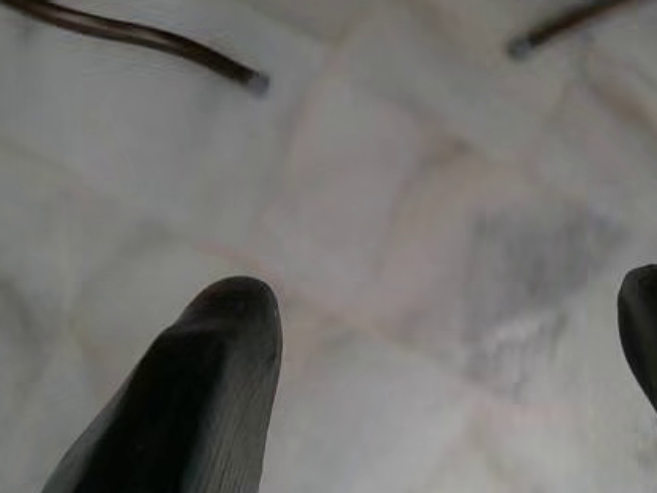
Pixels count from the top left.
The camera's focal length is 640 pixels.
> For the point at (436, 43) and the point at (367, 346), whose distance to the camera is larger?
point at (436, 43)
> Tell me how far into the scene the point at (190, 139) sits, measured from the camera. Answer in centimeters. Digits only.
80.3
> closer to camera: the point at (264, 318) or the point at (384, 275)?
point at (264, 318)
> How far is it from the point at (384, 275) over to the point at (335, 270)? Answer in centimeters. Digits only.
5.5
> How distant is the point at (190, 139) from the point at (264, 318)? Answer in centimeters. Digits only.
73.9
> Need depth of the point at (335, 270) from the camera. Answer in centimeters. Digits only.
72.5
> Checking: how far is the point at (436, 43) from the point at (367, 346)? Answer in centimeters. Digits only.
41.1
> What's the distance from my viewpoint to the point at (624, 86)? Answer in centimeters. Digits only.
81.3
